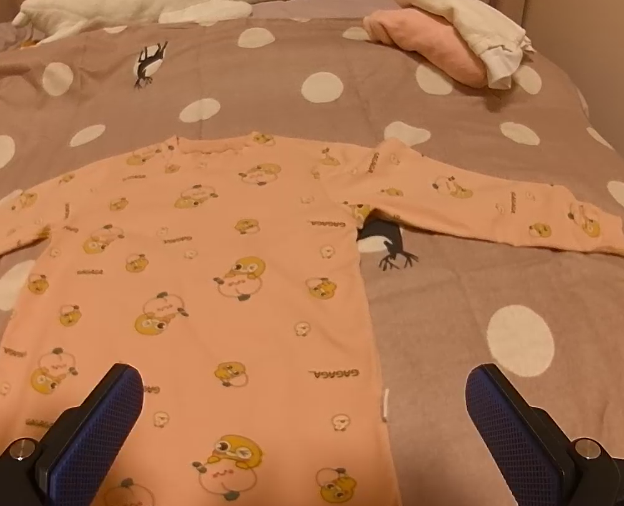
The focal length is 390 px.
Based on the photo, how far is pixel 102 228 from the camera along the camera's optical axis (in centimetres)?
36.1

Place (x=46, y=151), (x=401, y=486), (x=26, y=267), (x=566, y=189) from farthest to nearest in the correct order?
(x=46, y=151), (x=566, y=189), (x=26, y=267), (x=401, y=486)

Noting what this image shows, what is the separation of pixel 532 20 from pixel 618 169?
39.15 inches

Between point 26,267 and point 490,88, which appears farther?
point 490,88

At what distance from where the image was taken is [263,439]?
0.733ft

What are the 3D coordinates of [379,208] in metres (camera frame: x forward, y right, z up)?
(0.351, 0.062, 0.041)

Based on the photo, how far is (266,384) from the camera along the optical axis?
250 millimetres

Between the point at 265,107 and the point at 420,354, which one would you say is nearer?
the point at 420,354

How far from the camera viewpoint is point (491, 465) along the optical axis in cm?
20.3

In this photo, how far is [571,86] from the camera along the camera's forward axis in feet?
1.806

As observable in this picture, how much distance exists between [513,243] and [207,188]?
31.7cm

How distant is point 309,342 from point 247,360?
1.83 inches

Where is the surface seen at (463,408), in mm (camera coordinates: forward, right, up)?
(233, 103, -105)

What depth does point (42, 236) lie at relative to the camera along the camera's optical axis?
353 millimetres

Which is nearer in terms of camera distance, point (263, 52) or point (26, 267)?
point (26, 267)

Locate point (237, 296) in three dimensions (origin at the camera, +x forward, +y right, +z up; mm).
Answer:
(300, -59, -34)

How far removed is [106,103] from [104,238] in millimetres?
335

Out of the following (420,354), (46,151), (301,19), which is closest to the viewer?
(420,354)

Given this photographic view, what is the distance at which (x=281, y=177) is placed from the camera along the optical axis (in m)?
0.403

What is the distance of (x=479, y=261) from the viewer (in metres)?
0.321

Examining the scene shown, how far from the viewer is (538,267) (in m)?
0.313

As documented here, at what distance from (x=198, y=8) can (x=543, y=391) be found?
0.845 m

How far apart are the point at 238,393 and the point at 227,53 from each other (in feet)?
1.740
